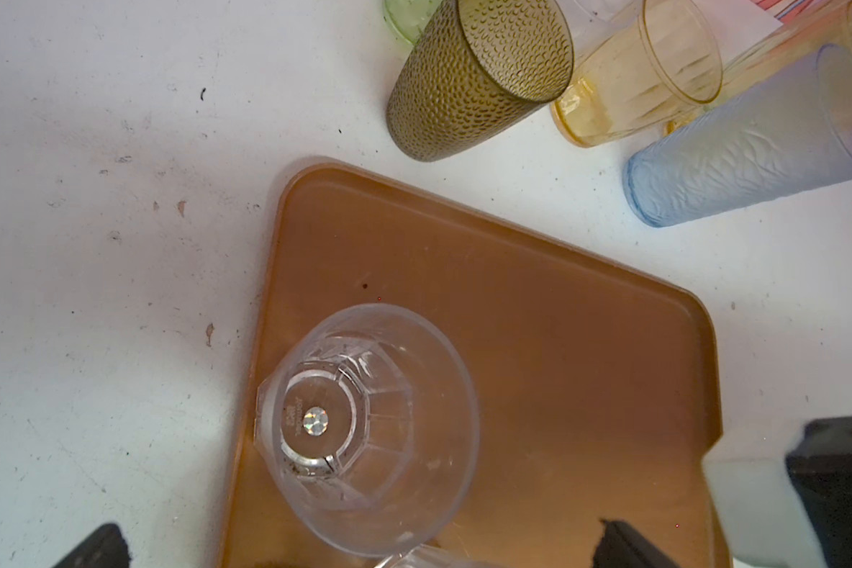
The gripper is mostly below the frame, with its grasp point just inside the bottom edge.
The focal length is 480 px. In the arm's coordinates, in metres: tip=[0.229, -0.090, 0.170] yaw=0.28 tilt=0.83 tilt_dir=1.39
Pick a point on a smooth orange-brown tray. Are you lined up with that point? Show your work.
Smooth orange-brown tray: at (585, 345)
Where the gripper would land if it went straight down: (211, 475)
Offset right in the image ≈ 0.259 m
Offset up in the image ≈ 0.071 m
Image right, in the arm's axes = (cos(yaw), sin(yaw)) = (cos(0.28), sin(0.28)) = (0.961, 0.276)
Image up, in the arm's axes = (-sin(yaw), cos(yaw)) = (-0.276, 0.961)
Move = offset right × image right + offset up × image up = 0.259 × (0.961, 0.276) + 0.071 × (-0.276, 0.961) = (0.229, 0.140) m
New position = tip + move = (0.229, -0.090) + (0.229, 0.140) = (0.458, 0.050) m
Distance to move = √(0.229² + 0.140²) = 0.268 m
Lined up (within 0.02 m)? 0.268 ≥ 0.02, so no
